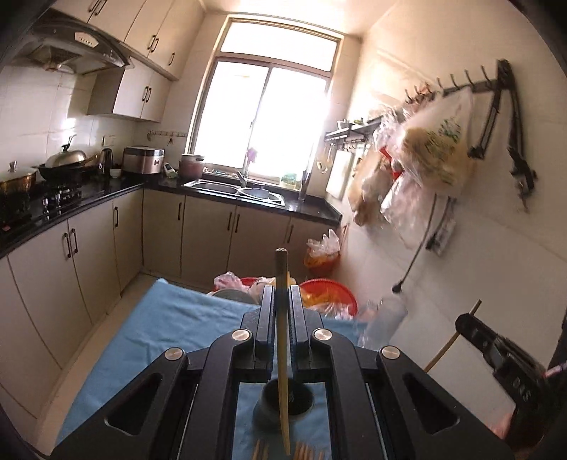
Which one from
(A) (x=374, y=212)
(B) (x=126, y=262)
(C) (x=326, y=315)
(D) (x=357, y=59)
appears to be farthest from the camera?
(D) (x=357, y=59)

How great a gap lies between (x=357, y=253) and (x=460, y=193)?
28.49 inches

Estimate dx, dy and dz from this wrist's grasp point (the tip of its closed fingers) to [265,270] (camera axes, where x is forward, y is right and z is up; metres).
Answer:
(1.487, -0.120, -0.228)

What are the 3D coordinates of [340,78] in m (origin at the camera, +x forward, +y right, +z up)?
(1.594, 0.544, 1.472)

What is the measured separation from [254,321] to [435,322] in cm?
66.4

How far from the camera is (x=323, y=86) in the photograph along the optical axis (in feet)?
5.632

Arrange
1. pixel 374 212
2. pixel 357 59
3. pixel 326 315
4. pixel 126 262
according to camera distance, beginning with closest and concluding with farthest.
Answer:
1. pixel 326 315
2. pixel 374 212
3. pixel 126 262
4. pixel 357 59

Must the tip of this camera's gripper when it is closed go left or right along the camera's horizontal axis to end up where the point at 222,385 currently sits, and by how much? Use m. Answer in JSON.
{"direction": "left", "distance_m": 0.018}

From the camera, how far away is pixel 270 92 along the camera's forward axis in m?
1.723

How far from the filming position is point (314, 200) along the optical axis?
1.936 meters

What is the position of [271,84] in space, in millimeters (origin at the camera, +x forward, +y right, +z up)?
(1691, -102, 1425)

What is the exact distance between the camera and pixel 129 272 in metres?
1.346

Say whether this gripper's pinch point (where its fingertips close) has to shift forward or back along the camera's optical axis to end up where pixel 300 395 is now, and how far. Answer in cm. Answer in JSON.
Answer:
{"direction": "forward", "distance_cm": 15.1}

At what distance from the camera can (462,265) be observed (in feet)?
1.483

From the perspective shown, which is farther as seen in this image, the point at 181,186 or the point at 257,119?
the point at 257,119

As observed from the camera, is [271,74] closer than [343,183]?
No

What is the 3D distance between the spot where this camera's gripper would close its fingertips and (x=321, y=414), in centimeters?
37.4

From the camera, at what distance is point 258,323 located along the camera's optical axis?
0.089 meters

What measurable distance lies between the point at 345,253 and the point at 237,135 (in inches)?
57.01

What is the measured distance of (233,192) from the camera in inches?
62.12

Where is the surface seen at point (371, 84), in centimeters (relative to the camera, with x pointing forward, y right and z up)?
(123.0, 66.8, 113.0)

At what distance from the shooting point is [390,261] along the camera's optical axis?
82.7 centimetres

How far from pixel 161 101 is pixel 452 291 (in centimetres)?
233.4

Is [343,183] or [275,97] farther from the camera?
[275,97]

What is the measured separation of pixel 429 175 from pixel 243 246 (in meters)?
1.277

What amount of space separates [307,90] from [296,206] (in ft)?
3.877

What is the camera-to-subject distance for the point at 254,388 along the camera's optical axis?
0.349 meters
